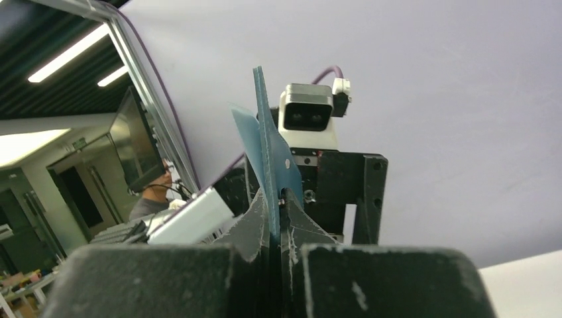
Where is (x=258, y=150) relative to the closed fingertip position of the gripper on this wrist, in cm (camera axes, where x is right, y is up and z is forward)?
(-0.7, 2.1, -3.2)

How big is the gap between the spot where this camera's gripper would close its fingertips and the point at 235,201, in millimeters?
240

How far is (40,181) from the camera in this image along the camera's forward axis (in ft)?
14.704

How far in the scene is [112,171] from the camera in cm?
476.6

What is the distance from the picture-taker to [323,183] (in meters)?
0.267

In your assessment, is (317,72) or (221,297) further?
(317,72)

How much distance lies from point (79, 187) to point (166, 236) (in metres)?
5.290

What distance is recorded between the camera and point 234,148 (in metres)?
0.747

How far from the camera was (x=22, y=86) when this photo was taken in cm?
291.3

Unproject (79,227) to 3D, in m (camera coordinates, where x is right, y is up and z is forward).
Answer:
(-3.245, -1.094, 4.598)

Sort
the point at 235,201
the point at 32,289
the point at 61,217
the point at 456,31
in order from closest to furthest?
the point at 235,201, the point at 456,31, the point at 32,289, the point at 61,217

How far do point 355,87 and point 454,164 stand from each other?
27.7 centimetres

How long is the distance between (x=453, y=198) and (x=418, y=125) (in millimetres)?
186

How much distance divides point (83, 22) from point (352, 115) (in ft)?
9.011

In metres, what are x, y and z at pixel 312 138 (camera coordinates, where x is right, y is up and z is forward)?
(0.031, 0.020, 0.275)

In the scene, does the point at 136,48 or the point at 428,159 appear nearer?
the point at 428,159

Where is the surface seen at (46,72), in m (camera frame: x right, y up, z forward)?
(-2.336, 0.875, 2.838)

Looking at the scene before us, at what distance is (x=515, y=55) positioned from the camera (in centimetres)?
55.5

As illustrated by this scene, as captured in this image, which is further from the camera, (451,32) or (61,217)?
(61,217)

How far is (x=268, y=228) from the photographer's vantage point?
0.091 metres

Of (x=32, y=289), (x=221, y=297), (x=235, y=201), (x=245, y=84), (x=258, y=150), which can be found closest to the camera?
(x=221, y=297)

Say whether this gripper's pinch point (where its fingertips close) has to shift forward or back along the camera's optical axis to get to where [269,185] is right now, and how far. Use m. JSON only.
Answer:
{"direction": "back", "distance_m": 0.040}

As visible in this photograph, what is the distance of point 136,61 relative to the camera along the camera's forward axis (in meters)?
0.738

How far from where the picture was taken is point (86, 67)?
316.8 cm

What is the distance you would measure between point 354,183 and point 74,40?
321.2 cm

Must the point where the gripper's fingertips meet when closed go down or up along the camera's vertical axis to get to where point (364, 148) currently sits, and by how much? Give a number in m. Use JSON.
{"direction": "up", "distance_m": 0.043}

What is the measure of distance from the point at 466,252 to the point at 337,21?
0.604m
